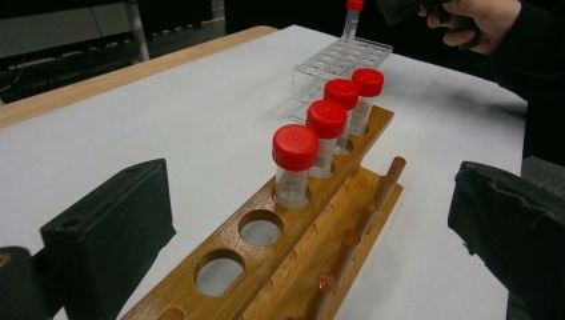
- What is the distance between the camera and point [141, 171]? Answer in a sentence.
- Looking through the camera, point [141, 171] is about 7.1 cm away.
- Is point [179, 304] more than 6.4 cm from where the picture was taken?
- Yes
- Depth estimate for point [217, 72], please. Answer in a sentence.
- Point [217, 72] has a depth from the camera of 47.7 cm.
- Give an estimate of the distance between point [141, 171] and point [516, 64]. Answer in a sentence.
- Measured point to point, point [141, 171] and point [516, 64] are 48.0 cm apart.
- How far does point [495, 44] lie from the point of view of this shot? Answer in a sentence.
- Seen from the camera, point [495, 44] lies at a depth of 38.0 cm.
- Between point [217, 72] and point [179, 304], what's the distance? Answer in a sentence.
- Measured in 3D, the distance from point [217, 72] to point [179, 304] is 41.9 cm.
- Guess how far point [195, 184] is from the lens. Answer in a sentence.
- Along the camera's viewing axis, point [195, 184] is 28.3 cm out.
- What's the depth of point [516, 64] in this frame? Answer in a sentence.
- Point [516, 64] sits 38.0 cm from the camera.
